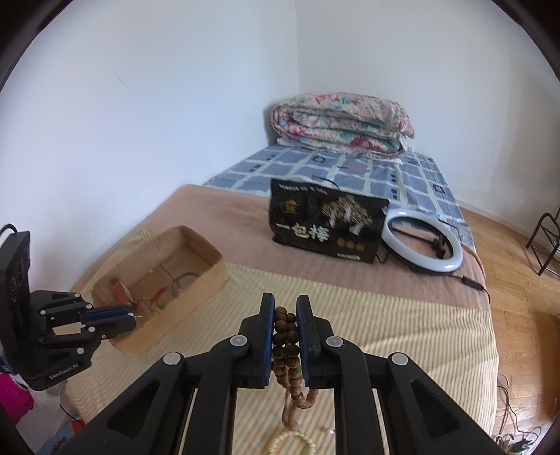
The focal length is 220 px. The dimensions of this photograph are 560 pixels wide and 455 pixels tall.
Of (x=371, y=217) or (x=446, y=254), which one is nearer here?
(x=371, y=217)

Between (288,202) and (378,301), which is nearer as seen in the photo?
(378,301)

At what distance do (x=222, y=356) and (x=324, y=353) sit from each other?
0.04 meters

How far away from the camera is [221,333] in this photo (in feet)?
1.04

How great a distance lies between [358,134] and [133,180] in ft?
3.27

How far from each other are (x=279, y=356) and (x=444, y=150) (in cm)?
165.2

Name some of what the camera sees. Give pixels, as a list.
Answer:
- white ring light [423, 245]

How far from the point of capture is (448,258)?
40.7 centimetres

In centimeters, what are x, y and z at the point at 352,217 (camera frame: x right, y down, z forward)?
(13.4, -4.9, 39.0)

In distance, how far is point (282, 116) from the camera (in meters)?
1.00

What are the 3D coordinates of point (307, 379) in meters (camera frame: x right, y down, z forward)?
(0.009, 0.049, 0.067)

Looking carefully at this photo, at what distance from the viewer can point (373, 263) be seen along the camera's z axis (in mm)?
428

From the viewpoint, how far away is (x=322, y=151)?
1.04m

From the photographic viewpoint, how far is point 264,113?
3.366ft

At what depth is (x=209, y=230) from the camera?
1.743 ft

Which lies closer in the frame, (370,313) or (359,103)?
(370,313)

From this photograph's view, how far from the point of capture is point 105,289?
329 millimetres

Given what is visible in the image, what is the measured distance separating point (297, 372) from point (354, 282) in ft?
1.05
